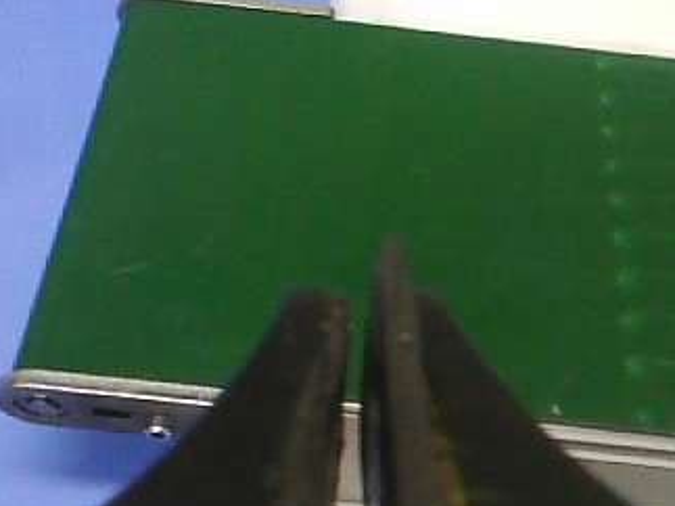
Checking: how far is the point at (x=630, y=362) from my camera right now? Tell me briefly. The depth is 12.3 inches.
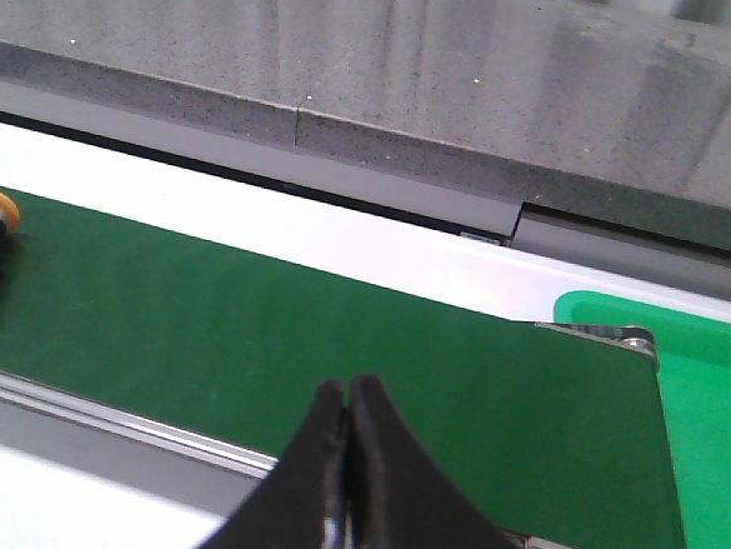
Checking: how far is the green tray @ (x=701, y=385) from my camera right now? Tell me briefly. The depth is 18.9 inches.
